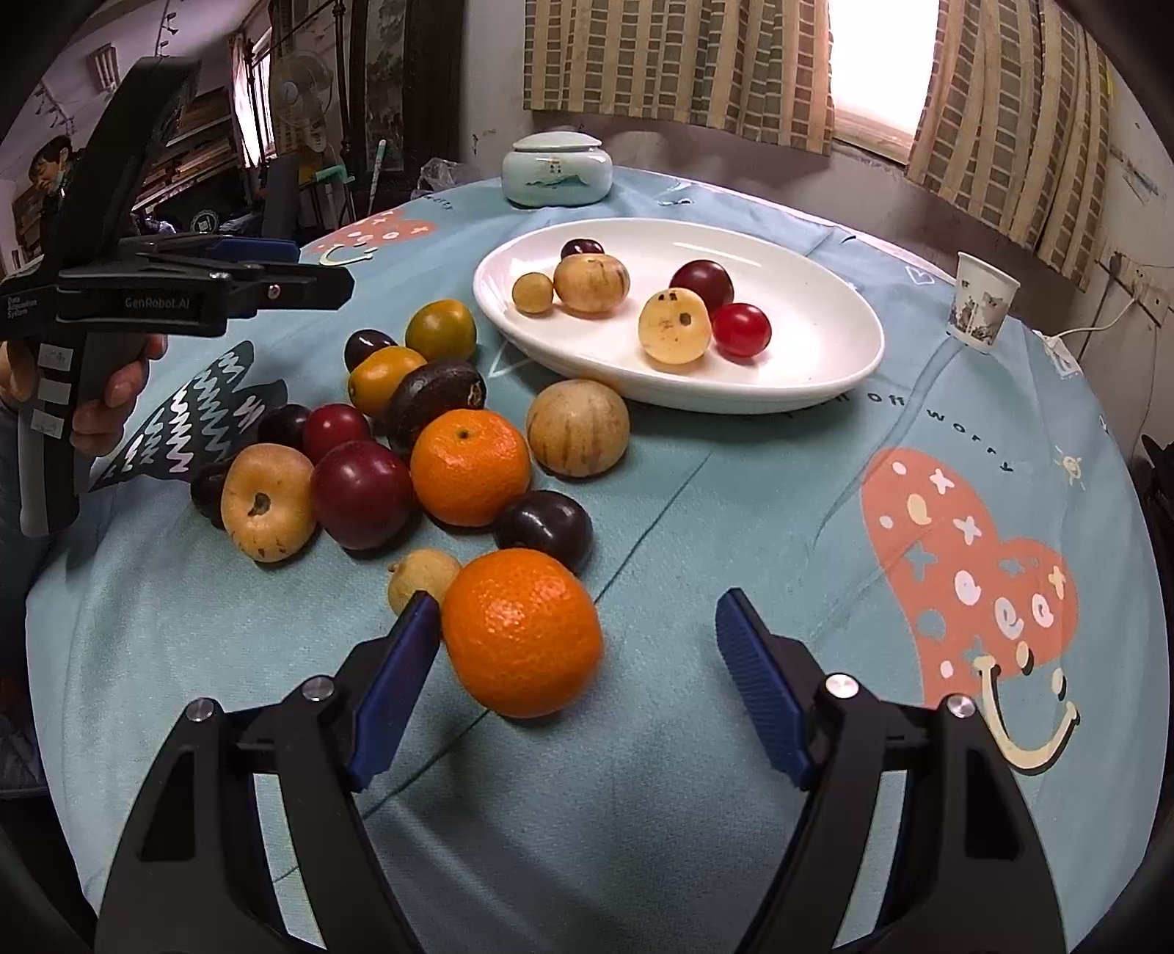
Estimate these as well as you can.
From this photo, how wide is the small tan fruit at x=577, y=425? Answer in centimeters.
around 4.0 cm

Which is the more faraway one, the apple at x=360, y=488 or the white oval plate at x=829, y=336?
the white oval plate

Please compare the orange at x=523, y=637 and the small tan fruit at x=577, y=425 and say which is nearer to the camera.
the orange

